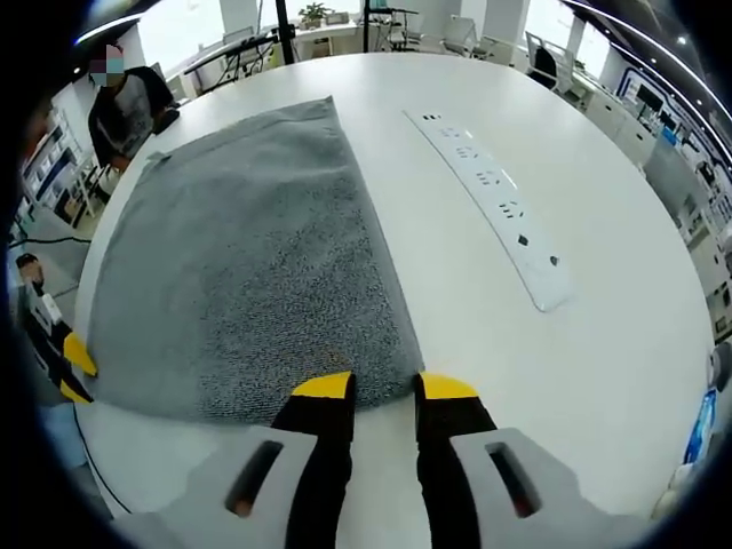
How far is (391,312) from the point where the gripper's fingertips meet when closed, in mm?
30

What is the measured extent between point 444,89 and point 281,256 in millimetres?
394

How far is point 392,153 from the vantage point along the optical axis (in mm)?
222

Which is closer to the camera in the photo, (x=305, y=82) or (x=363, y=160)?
(x=363, y=160)

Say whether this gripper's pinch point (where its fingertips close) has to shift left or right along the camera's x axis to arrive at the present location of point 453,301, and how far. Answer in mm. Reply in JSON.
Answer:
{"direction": "right", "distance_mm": 38}

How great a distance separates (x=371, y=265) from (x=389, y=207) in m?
0.057

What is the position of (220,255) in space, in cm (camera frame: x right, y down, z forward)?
(-12.2, -0.8, 16.0)

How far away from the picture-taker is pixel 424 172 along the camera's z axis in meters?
0.208

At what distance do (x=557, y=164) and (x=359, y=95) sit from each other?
30.4 centimetres

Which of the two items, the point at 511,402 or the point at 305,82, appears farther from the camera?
the point at 305,82

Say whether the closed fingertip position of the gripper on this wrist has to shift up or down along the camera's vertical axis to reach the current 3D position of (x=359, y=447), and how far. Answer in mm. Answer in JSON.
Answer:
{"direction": "down", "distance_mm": 45}

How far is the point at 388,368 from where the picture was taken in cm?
11.8

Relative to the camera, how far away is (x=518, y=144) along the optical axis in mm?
248

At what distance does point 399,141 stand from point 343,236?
0.140 m

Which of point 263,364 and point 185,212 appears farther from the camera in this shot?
point 185,212

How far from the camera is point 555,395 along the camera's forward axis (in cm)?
11.2

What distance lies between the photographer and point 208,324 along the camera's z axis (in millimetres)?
132

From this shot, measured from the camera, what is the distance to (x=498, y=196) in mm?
196

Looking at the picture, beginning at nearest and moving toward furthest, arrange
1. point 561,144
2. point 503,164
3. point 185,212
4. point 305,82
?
1. point 185,212
2. point 503,164
3. point 561,144
4. point 305,82

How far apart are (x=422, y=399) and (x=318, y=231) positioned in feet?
0.419

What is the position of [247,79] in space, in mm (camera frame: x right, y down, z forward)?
(-354, -510, 441)

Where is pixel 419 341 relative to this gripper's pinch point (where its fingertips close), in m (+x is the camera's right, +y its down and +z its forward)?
(0.013, -0.011, 0.007)

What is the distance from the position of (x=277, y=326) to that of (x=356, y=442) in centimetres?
8.1

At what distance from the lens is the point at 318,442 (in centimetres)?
5.9

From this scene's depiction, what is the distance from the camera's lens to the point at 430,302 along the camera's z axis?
148mm

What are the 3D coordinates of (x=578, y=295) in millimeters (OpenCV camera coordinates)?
(166, 25, 147)

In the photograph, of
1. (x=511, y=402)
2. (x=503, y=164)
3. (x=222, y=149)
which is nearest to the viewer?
(x=511, y=402)
